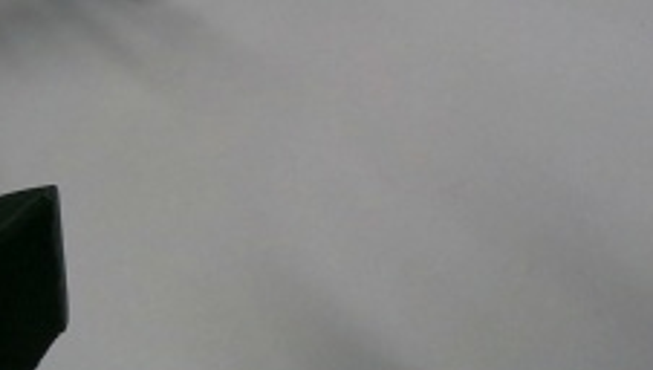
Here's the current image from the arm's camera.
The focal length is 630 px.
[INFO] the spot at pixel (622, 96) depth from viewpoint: 0.212 metres
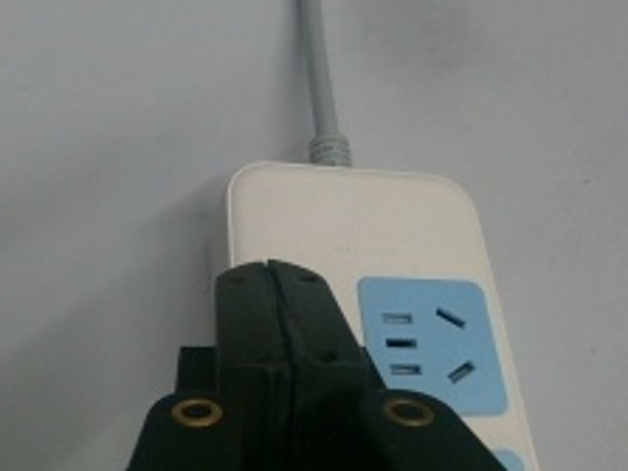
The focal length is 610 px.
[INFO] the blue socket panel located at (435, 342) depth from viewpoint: 0.153 metres
